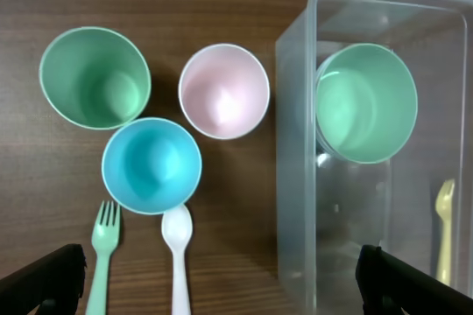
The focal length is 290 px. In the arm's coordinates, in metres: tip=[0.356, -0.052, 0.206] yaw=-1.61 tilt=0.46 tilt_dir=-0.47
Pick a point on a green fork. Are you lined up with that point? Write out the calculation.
Green fork: pixel (109, 217)
Spot straight below the gripper: (186, 192)
Offset right in the picture ≈ -0.073 m
Offset up in the picture ≈ -0.037 m
Picture right, in the arm's axes = (cos(yaw), sin(yaw)) = (cos(-1.61), sin(-1.61)) = (-0.039, -0.999)
Picture up, in the arm's axes = (-sin(yaw), cos(yaw)) = (0.999, -0.039)
Move = offset right × picture right + offset up × picture up = -0.073 × (-0.039, -0.999) + (-0.037) × (0.999, -0.039) = (-0.034, 0.074) m
New position = tip + move = (0.356, -0.052) + (-0.034, 0.074) = (0.322, 0.022) m
Distance to move = √((-0.034)² + 0.074²) = 0.081 m
Lined up (within 0.02 m)? 0.081 ≥ 0.02, so no
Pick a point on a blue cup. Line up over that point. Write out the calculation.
Blue cup: pixel (152, 158)
Spot straight below the gripper: (186, 192)
Offset right in the picture ≈ -0.029 m
Offset up in the picture ≈ 0.025 m
Picture right, in the arm's axes = (cos(yaw), sin(yaw)) = (cos(-1.61), sin(-1.61)) = (-0.039, -0.999)
Picture up, in the arm's axes = (-sin(yaw), cos(yaw)) = (0.999, -0.039)
Move = offset right × picture right + offset up × picture up = -0.029 × (-0.039, -0.999) + 0.025 × (0.999, -0.039) = (0.026, 0.028) m
New position = tip + move = (0.356, -0.052) + (0.026, 0.028) = (0.382, -0.024) m
Distance to move = √(0.026² + 0.028²) = 0.038 m
Lined up before the move (within 0.02 m)? 0.038 ≥ 0.02, so no
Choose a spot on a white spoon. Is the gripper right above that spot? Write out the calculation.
White spoon: pixel (178, 221)
Spot straight below the gripper: (186, 192)
Offset right in the picture ≈ -0.002 m
Offset up in the picture ≈ -0.043 m
Picture right, in the arm's axes = (cos(yaw), sin(yaw)) = (cos(-1.61), sin(-1.61)) = (-0.039, -0.999)
Picture up, in the arm's axes = (-sin(yaw), cos(yaw)) = (0.999, -0.039)
Move = offset right × picture right + offset up × picture up = -0.002 × (-0.039, -0.999) + (-0.043) × (0.999, -0.039) = (-0.043, 0.004) m
New position = tip + move = (0.356, -0.052) + (-0.043, 0.004) = (0.313, -0.048) m
Distance to move = √((-0.043)² + 0.004²) = 0.043 m
Lined up (within 0.02 m)? 0.043 ≥ 0.02, so no
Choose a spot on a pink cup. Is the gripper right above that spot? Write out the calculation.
Pink cup: pixel (224, 87)
Spot straight below the gripper: (186, 192)
Offset right in the picture ≈ 0.047 m
Offset up in the picture ≈ 0.102 m
Picture right, in the arm's axes = (cos(yaw), sin(yaw)) = (cos(-1.61), sin(-1.61)) = (-0.039, -0.999)
Picture up, in the arm's axes = (-sin(yaw), cos(yaw)) = (0.999, -0.039)
Move = offset right × picture right + offset up × picture up = 0.047 × (-0.039, -0.999) + 0.102 × (0.999, -0.039) = (0.100, -0.051) m
New position = tip + move = (0.356, -0.052) + (0.100, -0.051) = (0.456, -0.103) m
Distance to move = √(0.100² + (-0.051)²) = 0.112 m
Lined up (within 0.02 m)? 0.112 ≥ 0.02, so no
